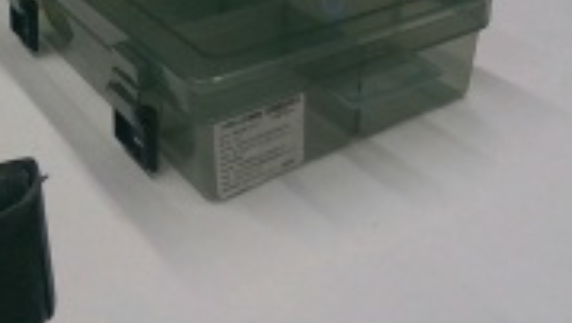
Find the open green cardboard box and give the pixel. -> not in frame
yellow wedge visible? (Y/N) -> N
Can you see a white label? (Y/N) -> Y
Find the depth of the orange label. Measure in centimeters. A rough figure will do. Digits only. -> not visible
